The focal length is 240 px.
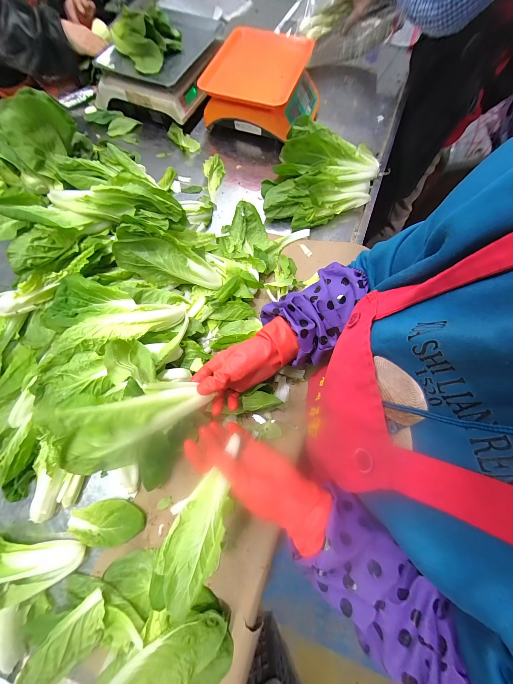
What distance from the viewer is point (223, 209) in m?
0.615

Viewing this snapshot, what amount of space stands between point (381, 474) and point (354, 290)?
231 mm

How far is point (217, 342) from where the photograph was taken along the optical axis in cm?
46.4

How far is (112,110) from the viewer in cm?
68.4

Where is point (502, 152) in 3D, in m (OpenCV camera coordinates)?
(0.185, -0.143, 0.179)

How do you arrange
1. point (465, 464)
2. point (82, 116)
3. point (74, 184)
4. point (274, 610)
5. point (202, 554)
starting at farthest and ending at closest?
point (274, 610) > point (82, 116) > point (74, 184) > point (202, 554) > point (465, 464)

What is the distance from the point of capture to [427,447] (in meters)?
0.176

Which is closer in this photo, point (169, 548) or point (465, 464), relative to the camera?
point (465, 464)

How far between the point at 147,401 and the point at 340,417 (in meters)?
0.222

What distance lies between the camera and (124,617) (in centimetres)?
34.2

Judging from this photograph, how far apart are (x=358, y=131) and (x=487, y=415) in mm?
1099

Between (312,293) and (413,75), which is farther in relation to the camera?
(413,75)

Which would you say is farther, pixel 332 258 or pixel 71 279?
pixel 332 258

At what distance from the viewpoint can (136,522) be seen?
393 millimetres

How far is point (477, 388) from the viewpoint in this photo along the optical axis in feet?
0.489

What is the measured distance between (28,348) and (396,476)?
23.54 inches

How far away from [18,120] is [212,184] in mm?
368

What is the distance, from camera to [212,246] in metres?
0.545

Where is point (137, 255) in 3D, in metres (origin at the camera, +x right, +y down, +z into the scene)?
(-0.224, -0.162, 0.447)

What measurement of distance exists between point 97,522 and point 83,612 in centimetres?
10.2

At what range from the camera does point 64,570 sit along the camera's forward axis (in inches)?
14.25

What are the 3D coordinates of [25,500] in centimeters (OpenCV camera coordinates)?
(-39.9, 27.4, 41.0)

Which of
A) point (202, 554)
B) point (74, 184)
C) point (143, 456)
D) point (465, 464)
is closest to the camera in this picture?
point (465, 464)
